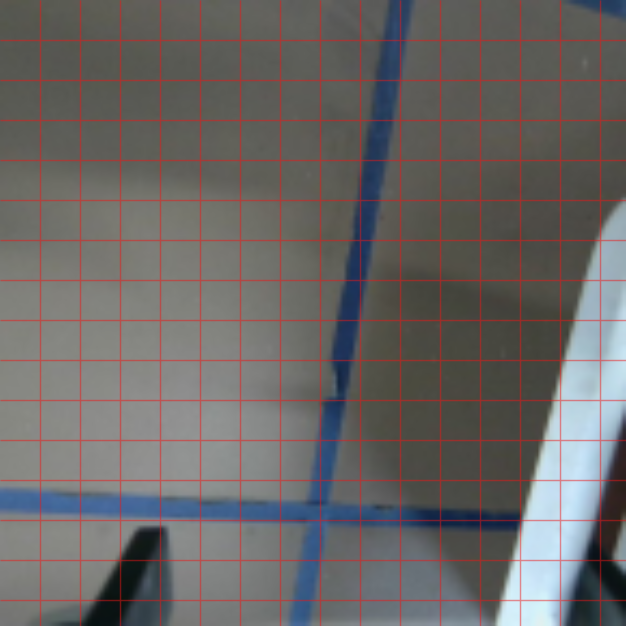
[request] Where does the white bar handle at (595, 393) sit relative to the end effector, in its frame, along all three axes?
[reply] right 2.0 inches / up 1.7 inches / back 0.9 inches
